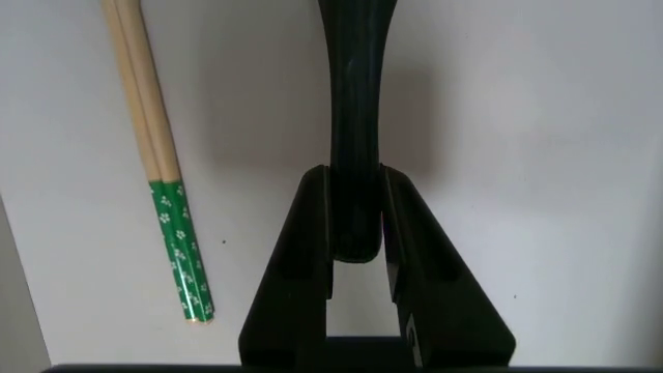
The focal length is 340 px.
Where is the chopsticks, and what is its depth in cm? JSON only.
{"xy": [155, 155], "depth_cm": 16.7}
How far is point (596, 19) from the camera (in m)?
0.147
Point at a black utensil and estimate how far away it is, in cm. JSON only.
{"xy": [352, 114], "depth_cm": 11.4}
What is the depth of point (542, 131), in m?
0.163
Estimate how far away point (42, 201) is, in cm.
17.3
